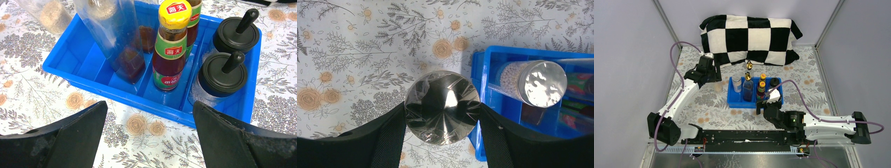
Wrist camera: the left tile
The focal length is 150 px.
Forward distance along the tool axis, fingertips to the sauce bottle at (x=172, y=45)? ~2.7 inches
From the wrist camera, does the sauce bottle at (x=172, y=45) show up left or right of the gripper? Right
